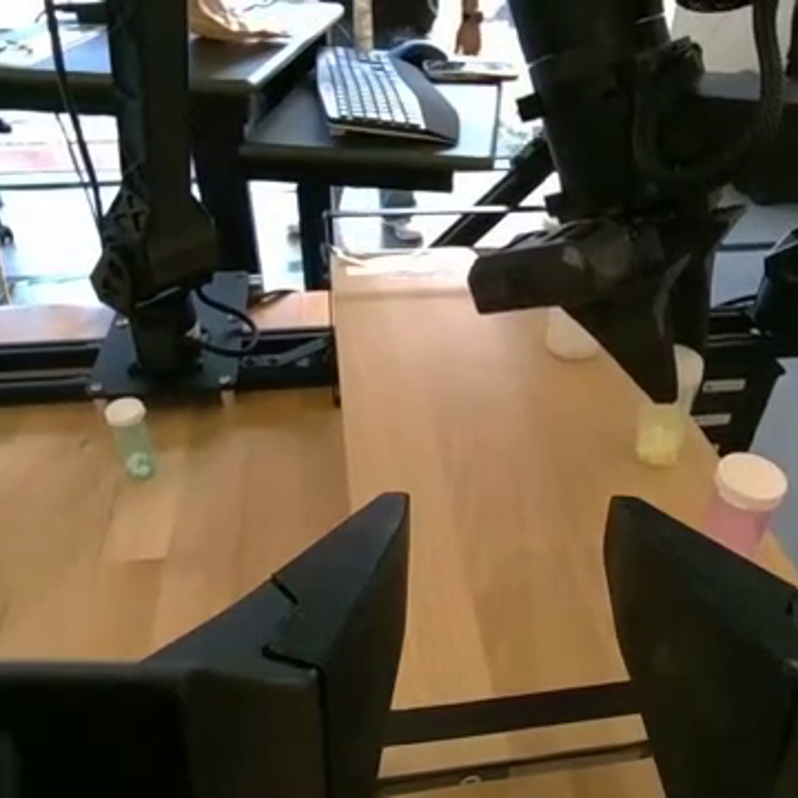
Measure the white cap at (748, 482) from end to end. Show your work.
Real size: about 2.7 cm
Edges: (717, 482), (785, 482)
Apparent size = 785 - 717 = 68 px
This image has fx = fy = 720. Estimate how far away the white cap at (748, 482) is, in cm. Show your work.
Depth = focal length * real size / apparent size = 720 * 2.7 / 68 = 28.6 cm
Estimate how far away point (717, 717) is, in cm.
7.1
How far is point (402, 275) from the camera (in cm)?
53.6
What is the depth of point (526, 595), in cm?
31.0
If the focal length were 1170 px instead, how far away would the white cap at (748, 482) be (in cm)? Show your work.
Depth = focal length * real size / apparent size = 1170 * 2.7 / 68 = 46.5 cm
